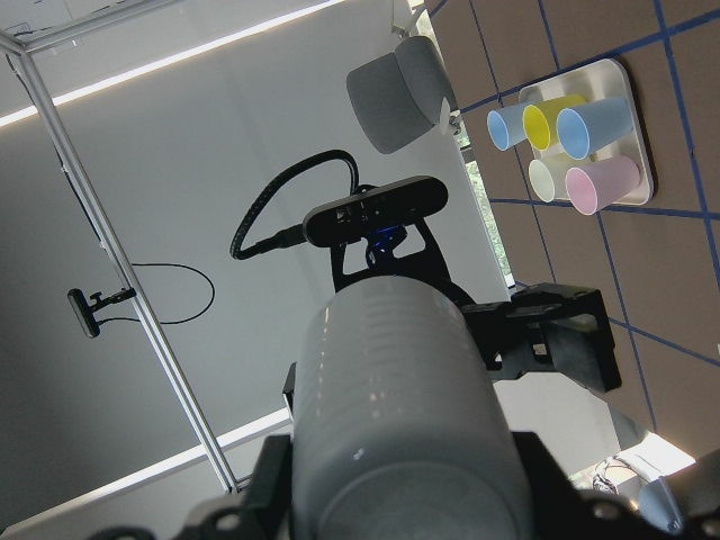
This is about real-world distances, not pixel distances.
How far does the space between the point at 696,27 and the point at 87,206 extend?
119.8cm

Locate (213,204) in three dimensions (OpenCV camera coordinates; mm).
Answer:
(-676, -299, 2373)

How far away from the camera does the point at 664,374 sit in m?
0.921

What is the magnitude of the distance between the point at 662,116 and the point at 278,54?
191.0 cm

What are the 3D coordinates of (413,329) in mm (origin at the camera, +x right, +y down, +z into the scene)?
(15, 17, 150)

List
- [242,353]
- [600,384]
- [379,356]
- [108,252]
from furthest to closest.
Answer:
1. [242,353]
2. [108,252]
3. [600,384]
4. [379,356]

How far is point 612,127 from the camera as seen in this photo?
0.726m

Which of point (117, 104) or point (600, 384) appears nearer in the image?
point (600, 384)

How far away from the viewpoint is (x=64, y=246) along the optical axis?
2.329 m

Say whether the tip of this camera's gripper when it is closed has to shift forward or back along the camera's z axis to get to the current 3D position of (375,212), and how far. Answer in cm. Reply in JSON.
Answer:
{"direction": "forward", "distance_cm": 14.4}

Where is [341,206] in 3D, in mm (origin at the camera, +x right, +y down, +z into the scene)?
(-12, -37, 303)

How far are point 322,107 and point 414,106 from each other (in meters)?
0.428

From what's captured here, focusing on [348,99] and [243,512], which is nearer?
[243,512]

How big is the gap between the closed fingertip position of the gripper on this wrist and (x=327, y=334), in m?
0.044

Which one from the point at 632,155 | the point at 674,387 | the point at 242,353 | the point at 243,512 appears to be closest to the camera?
the point at 243,512

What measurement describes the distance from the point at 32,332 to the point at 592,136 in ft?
8.294

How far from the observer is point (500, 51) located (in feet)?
3.349

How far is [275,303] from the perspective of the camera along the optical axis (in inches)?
98.55

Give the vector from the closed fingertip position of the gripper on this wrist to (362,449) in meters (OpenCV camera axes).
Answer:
(-0.012, -0.019, -0.046)

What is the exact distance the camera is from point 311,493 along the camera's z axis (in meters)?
0.114

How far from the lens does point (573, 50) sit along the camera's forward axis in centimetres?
81.1

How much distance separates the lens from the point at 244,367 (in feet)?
8.387

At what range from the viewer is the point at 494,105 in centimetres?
113.5

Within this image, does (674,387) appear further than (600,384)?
Yes

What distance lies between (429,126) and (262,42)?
0.813 meters

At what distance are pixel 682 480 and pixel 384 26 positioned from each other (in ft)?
7.069

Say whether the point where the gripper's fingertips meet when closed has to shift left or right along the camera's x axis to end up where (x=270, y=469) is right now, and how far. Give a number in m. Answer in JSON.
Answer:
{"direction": "left", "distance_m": 0.035}
